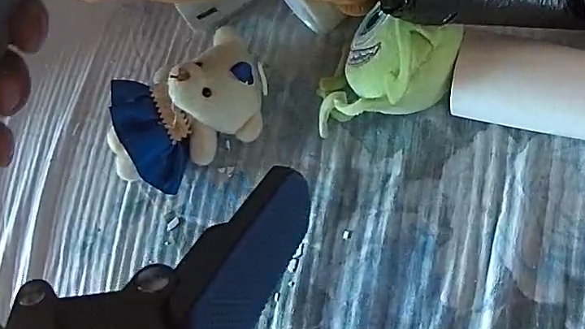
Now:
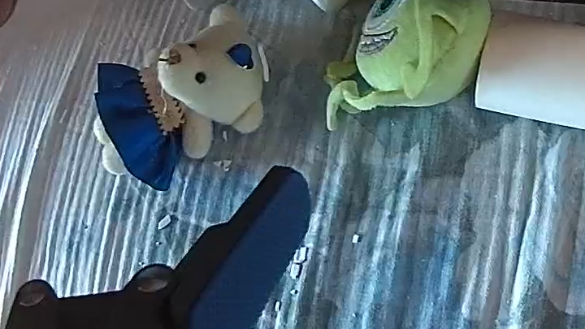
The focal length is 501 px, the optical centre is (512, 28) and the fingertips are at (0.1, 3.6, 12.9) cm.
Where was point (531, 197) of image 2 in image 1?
[502, 197]
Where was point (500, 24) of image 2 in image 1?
[472, 40]
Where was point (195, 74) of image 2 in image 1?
[202, 89]
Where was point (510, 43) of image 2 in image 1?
[481, 57]
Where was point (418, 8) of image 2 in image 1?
[398, 26]
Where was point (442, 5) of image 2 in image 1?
[419, 25]
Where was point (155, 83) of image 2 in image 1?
[165, 98]
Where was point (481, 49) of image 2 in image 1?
[454, 61]
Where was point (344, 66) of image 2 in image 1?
[334, 80]
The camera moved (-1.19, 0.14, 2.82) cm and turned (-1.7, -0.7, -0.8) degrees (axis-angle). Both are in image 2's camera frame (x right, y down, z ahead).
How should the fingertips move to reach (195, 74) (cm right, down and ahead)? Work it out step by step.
Same point in image 1: (202, 89)
Lens distortion: too large to triangulate
Depth by eye ≈ 19.9 cm
Right of the camera ≈ -14.8 cm
Down from the camera ≈ 2.2 cm
Offset = (right, down, depth) − fingertips = (-14.8, 2.2, 19.9) − (0.1, 3.6, 12.9) = (-14.9, -1.4, 7.0) cm
If I closed now, would that point be between the fingertips? no
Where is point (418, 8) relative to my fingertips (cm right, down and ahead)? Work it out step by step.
Same point in image 1: (398, 26)
Lens distortion: small
Corrected for the turn = (398, 26) rotated by (1.7, 0.7, 0.8) degrees = (404, 10)
Shift in x = 404 − 418 = -14 px
Pixels from centre = 404 − 512 = -108 px
Depth = (focal length × move right − pixels from centre × move ahead) / shift = (501 × (-1.19) − (-108) × 2.82) / (-14) = (-596.19 − (-304.56)) / (-14) = -291.63 / (-14) = 20.8 cm
Right of the camera = (x − centre x) × depth / focal length = (418 − 512) × 20.8 / 501 = -3.9 cm
Down from the camera = (y − centre y) × depth / focal length = (8 − 28) × 20.8 / 501 = -0.8 cm
Offset = (right, down, depth) − fingertips = (-3.9, -0.8, 20.8) − (0.1, 3.6, 12.9) = (-4.0, -4.4, 7.9) cm
If I closed now, would that point be between the fingertips? no
